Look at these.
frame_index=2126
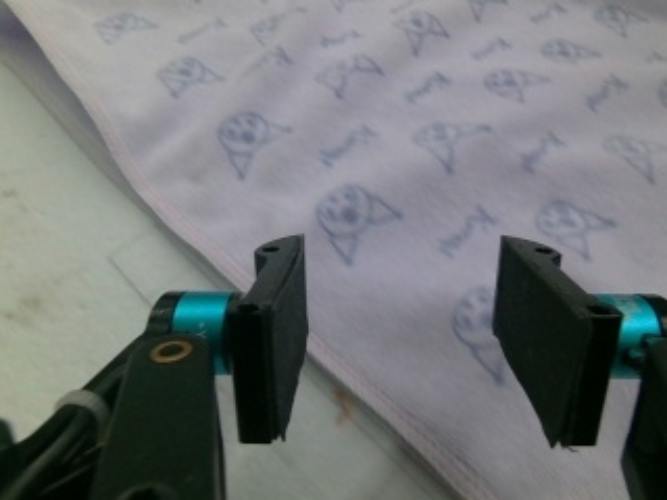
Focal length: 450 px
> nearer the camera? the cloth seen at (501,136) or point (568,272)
Point (568,272).
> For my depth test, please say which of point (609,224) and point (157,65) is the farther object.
Point (157,65).
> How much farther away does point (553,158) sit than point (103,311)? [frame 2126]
4 centimeters.
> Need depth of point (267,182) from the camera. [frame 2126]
17 centimeters.
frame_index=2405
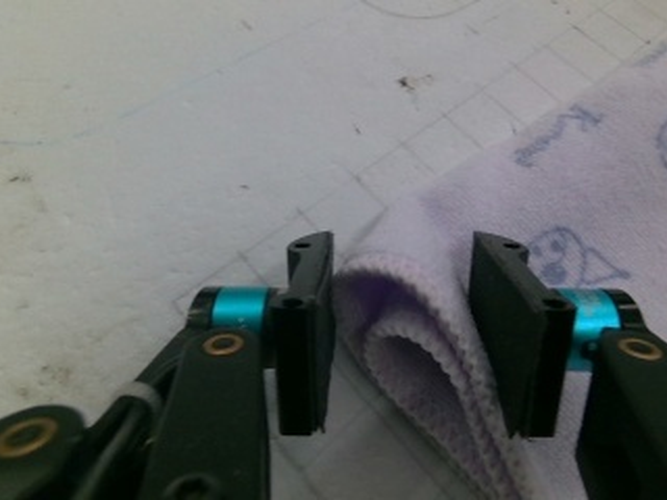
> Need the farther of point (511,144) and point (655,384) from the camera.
Point (511,144).
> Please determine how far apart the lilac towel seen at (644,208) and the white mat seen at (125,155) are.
14 centimeters.
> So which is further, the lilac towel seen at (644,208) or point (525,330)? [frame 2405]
The lilac towel seen at (644,208).
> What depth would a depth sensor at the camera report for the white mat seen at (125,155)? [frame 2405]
13 centimeters.
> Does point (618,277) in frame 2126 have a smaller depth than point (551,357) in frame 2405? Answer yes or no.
No.
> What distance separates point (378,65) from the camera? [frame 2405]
15 centimeters.
